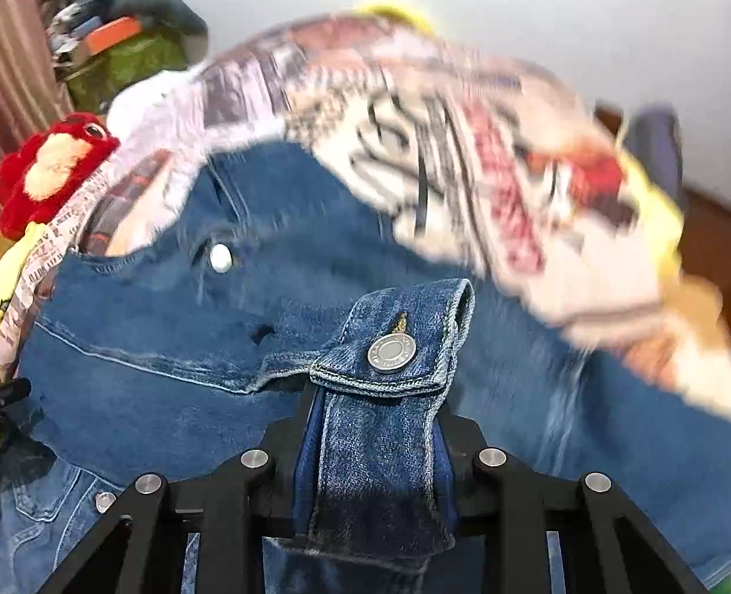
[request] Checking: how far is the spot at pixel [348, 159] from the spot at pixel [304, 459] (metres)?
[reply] ~0.276 m
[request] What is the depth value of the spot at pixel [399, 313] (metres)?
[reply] I'd say 0.125 m.
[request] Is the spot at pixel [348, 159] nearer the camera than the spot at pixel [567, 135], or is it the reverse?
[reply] the spot at pixel [348, 159]
